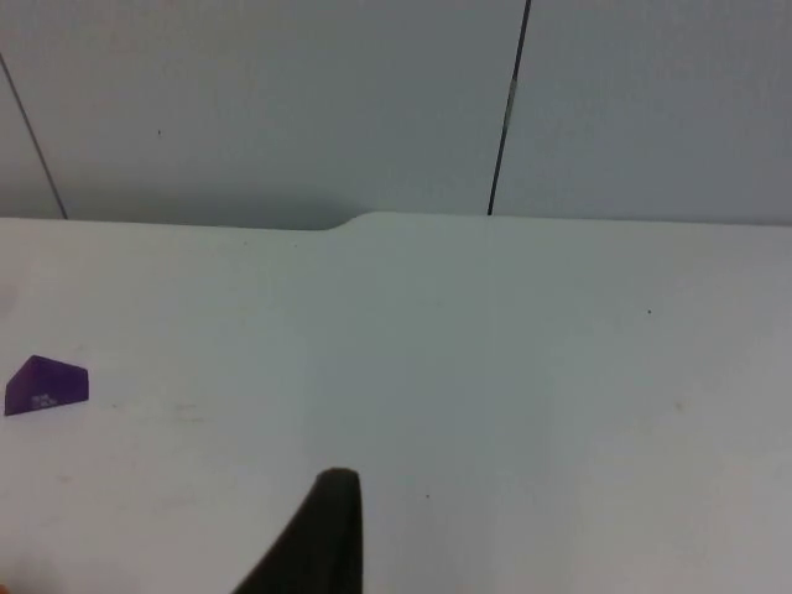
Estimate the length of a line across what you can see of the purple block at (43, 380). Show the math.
Real size ≈ 3.9 cm
Edge pixels: (39, 357), (49, 408)
Size in pixels = sqrt((49 - 39)^2 + (408 - 357)^2) = 52 px
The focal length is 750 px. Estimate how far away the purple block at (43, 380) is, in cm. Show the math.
Depth = focal length * real size / size in pixels = 750 * 3.9 / 52 = 56.2 cm
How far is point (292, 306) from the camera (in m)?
0.643
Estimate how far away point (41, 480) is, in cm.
53.0
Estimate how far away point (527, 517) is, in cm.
52.4
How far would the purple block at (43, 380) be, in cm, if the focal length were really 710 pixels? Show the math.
Depth = focal length * real size / size in pixels = 710 * 3.9 / 52 = 53.2 cm
